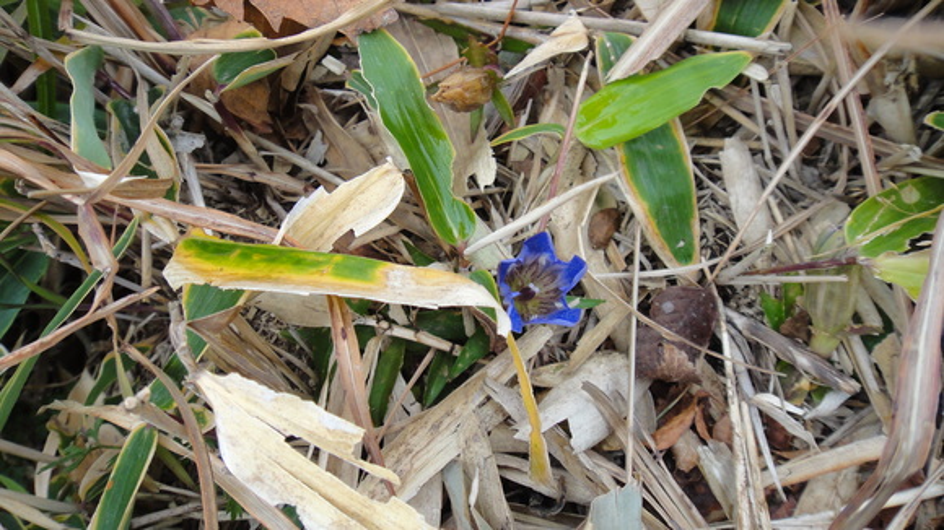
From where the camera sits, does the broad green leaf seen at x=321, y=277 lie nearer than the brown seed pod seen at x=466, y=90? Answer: yes
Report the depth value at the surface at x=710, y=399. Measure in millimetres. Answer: Looks like 338 millimetres.
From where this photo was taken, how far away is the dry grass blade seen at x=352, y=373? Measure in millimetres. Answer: Its depth is about 299 millimetres.
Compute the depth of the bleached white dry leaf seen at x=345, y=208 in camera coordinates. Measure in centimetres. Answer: The bleached white dry leaf seen at x=345, y=208 sits about 30.7 centimetres away.
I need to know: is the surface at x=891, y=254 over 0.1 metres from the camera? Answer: yes
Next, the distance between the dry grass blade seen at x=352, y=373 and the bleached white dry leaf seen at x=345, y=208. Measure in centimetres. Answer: 4.8 centimetres or so.
